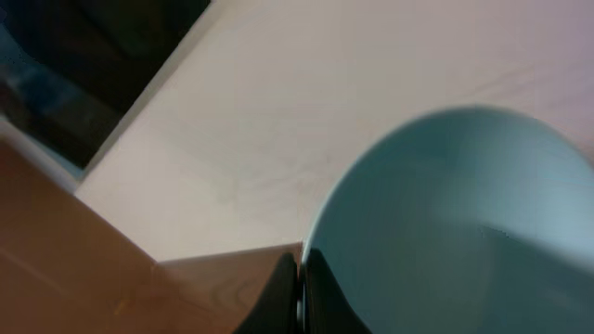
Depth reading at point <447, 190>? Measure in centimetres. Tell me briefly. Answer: The range from the camera to point <447, 190> is 12.9 centimetres.
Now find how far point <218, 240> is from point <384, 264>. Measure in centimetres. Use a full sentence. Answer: Measured point to point, point <384, 264> and point <218, 240> are 63.8 centimetres apart.
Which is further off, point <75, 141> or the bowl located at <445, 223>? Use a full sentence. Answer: Of point <75, 141> and the bowl located at <445, 223>, the one farther from the camera is point <75, 141>.
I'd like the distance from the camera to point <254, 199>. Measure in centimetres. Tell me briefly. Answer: Measured from the camera, point <254, 199> is 52.7 centimetres away.
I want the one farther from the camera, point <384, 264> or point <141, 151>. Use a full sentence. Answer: Of point <384, 264> and point <141, 151>, the one sitting further away is point <141, 151>.
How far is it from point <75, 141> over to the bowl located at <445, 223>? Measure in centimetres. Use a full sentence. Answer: The bowl located at <445, 223> lies at a distance from point <75, 141> of about 102.0 centimetres.
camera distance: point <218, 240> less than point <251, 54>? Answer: no
